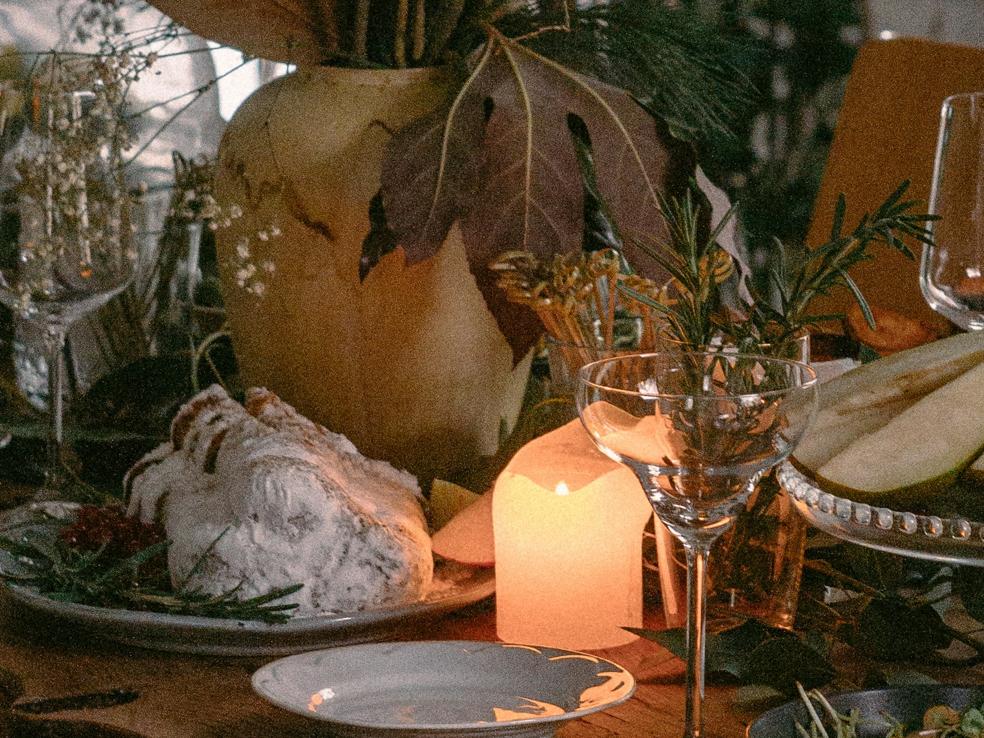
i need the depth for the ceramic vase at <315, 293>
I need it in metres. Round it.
2.48 metres

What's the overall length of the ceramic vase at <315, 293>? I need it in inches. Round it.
9 inches

